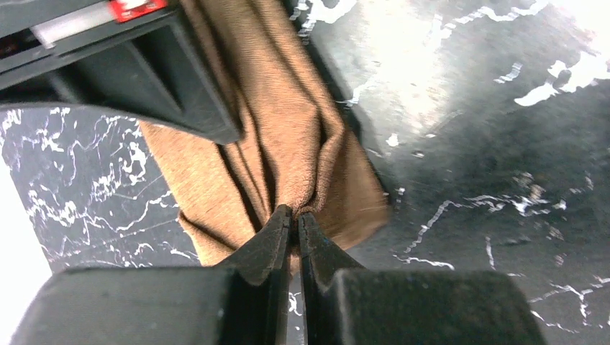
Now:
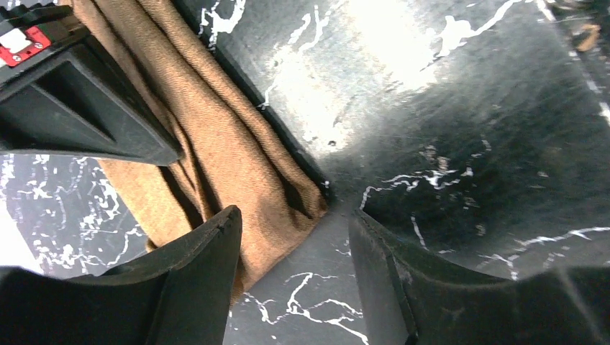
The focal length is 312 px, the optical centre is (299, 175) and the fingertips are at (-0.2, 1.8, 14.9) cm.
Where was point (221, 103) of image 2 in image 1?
[306, 97]
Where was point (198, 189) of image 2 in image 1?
[257, 174]
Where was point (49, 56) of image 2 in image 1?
[159, 17]
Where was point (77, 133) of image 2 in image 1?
[149, 97]
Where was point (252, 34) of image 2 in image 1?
[356, 30]
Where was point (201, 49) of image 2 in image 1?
[294, 36]
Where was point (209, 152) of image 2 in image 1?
[276, 139]
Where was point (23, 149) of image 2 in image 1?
[95, 105]
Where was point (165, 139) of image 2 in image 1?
[231, 118]
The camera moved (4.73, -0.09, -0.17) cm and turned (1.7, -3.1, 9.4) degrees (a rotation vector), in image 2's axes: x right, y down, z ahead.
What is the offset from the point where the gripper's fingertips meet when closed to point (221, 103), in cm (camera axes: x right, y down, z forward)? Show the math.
Match in image 1: (306, 97)
Lens distortion: small
Corrected for the turn = (306, 97) rotated by (-1.7, 3.1, -9.4) degrees = (311, 105)
Parallax in x = 311 - 221 = 90 px
Pixels from centre = 311 - 299 = 12 px
Depth = (focal length * move right - pixels from centre * move ahead) / parallax = (312 * 4.73 - 12 * (-0.17)) / 90 = (1475.76 - (-2.04)) / 90 = 1477.8 / 90 = 16.4 cm
Right of the camera = (x - centre x) * depth / focal length = (221 - 299) * 16.4 / 312 = -4.1 cm
Down from the camera = (y - centre y) * depth / focal length = (103 - 175) * 16.4 / 312 = -3.8 cm
From the fingertips = (right, down, depth) - fingertips = (-4.1, -3.8, 16.4) - (-0.2, 1.8, 14.9) = (-3.9, -5.6, 1.5) cm
Between the fingers? no
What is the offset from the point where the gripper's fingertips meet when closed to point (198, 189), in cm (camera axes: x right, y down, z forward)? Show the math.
Match in image 1: (257, 174)
Lens distortion: small
Corrected for the turn = (257, 174) rotated by (-1.7, 3.1, -9.4) degrees = (275, 189)
Parallax in x = 275 - 198 = 77 px
Pixels from centre = 275 - 299 = -24 px
Depth = (focal length * move right - pixels from centre * move ahead) / parallax = (312 * 4.73 - (-24) * (-0.17)) / 77 = (1475.76 - 4.08) / 77 = 1471.68 / 77 = 19.1 cm
Right of the camera = (x - centre x) * depth / focal length = (198 - 299) * 19.1 / 312 = -6.2 cm
Down from the camera = (y - centre y) * depth / focal length = (189 - 175) * 19.1 / 312 = 0.9 cm
From the fingertips = (right, down, depth) - fingertips = (-6.2, 0.9, 19.1) - (-0.2, 1.8, 14.9) = (-6.0, -0.9, 4.2) cm
Between the fingers? no
